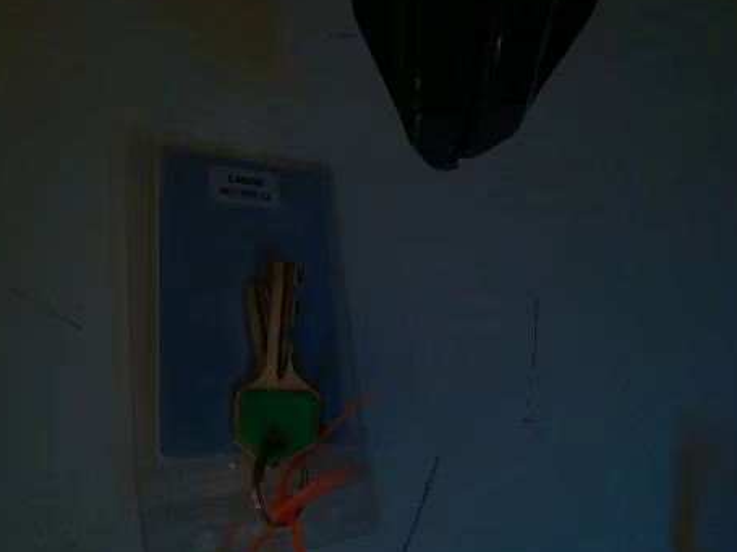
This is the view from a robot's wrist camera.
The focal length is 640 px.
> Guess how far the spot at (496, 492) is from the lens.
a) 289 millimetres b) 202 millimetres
b)
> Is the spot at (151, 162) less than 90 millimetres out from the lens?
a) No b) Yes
a)
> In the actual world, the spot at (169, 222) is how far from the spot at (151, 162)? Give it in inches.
0.7 inches
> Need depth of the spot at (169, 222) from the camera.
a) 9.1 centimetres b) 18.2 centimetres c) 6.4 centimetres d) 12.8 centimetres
b)
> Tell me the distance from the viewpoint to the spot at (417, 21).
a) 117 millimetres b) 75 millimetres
b)
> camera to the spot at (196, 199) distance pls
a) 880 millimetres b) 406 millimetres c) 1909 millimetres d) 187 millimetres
d)
